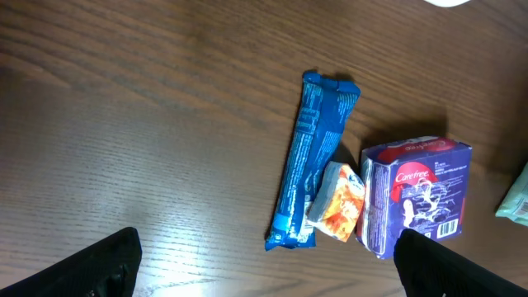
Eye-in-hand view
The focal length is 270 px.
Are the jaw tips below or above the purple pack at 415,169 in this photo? below
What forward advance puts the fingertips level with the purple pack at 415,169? ~0.171 m
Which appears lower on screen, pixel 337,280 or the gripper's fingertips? pixel 337,280
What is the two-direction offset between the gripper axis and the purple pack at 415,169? right: 0.157 m, down: 0.070 m
